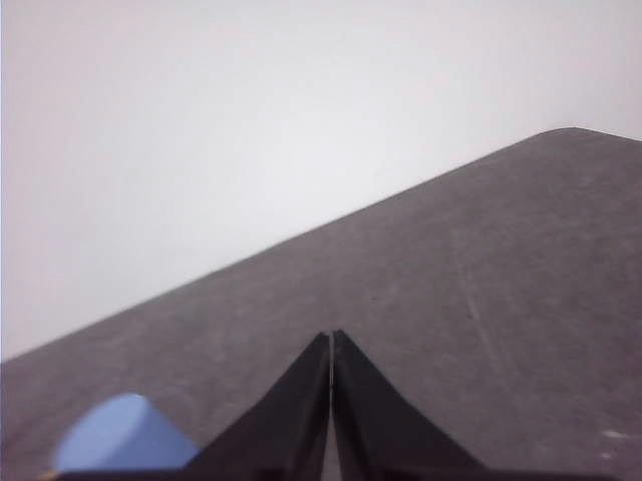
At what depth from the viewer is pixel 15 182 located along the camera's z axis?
2.262ft

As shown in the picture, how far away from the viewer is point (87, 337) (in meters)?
0.730

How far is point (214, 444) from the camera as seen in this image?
0.074m

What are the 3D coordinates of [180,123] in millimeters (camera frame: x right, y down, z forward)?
(-222, -171, 676)

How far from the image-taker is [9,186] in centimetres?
69.1

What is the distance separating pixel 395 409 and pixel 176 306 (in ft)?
2.170

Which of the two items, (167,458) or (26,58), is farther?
(26,58)

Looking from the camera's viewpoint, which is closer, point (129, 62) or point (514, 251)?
point (514, 251)

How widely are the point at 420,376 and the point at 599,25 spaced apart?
2.026ft

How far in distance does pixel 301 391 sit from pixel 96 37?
687 millimetres

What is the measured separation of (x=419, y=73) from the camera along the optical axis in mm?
677

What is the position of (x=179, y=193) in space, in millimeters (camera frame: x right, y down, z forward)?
(-237, -71, 717)

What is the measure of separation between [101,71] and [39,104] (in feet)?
0.341

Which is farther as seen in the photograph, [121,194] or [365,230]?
[121,194]

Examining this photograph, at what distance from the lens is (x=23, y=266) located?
741 mm

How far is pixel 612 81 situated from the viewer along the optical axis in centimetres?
70.0

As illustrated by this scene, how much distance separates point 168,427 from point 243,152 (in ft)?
1.608

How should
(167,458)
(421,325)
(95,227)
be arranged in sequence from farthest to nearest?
1. (95,227)
2. (421,325)
3. (167,458)

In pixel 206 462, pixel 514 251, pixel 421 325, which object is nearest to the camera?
pixel 206 462

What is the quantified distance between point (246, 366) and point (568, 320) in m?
0.300

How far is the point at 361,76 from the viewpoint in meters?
0.671

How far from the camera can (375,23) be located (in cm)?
64.5

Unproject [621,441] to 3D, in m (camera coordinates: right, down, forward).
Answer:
(0.160, 0.111, 0.248)
